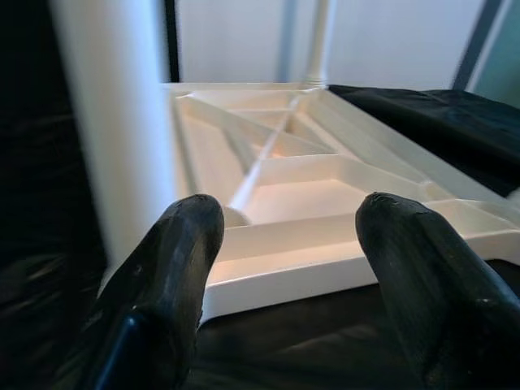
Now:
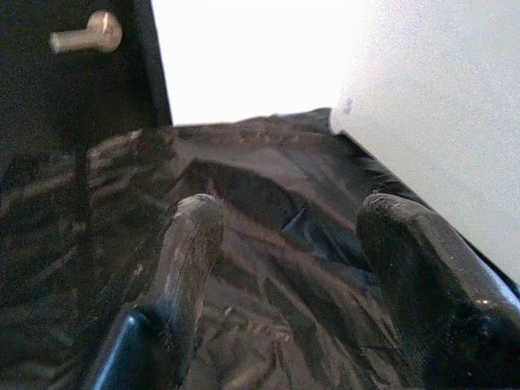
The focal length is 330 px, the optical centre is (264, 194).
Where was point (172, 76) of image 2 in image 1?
[183, 35]
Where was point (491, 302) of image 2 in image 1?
on the gripper
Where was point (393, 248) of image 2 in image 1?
on the gripper
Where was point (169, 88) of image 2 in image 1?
[179, 46]
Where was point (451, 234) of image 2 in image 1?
on the gripper
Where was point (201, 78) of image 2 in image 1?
[210, 40]
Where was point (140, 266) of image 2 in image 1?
on the gripper
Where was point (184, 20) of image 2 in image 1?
out of view
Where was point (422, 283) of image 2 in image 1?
on the gripper
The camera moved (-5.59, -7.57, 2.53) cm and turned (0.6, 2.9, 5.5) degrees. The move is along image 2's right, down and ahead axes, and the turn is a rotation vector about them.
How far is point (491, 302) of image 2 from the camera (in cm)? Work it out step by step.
In image 1: it moves with the camera, so can't triangulate
Depth ≈ 5.6 cm
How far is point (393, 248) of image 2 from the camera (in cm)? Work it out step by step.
In image 1: it moves with the camera, so can't triangulate
Depth ≈ 8.1 cm
